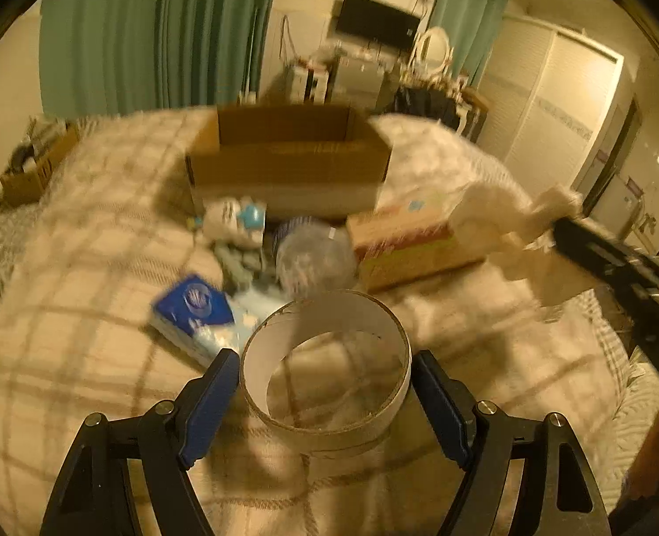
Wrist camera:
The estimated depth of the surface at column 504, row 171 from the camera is 68.0 centimetres.
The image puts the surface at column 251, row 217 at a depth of 25.2 centimetres.
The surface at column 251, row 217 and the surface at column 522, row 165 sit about 273.0 centimetres from each other.
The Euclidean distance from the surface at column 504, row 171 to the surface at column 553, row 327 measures 74.5 centimetres.
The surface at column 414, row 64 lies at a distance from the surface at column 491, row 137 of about 107.8 centimetres.
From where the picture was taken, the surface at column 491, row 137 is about 221.2 centimetres away.
